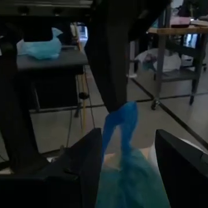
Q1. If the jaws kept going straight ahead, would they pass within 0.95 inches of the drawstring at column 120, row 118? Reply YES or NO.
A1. YES

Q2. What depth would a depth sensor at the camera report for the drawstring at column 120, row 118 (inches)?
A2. Close to 4.4 inches.

